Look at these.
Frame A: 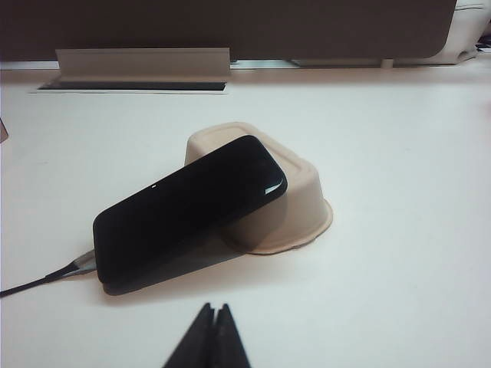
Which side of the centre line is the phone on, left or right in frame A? left
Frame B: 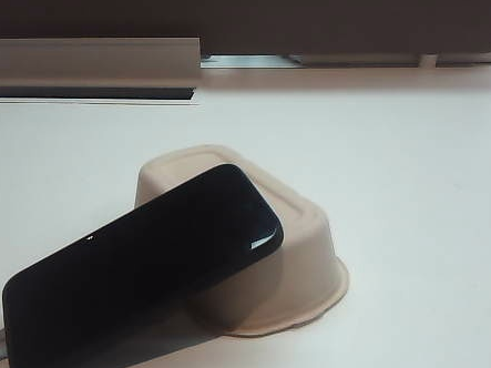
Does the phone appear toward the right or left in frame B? left
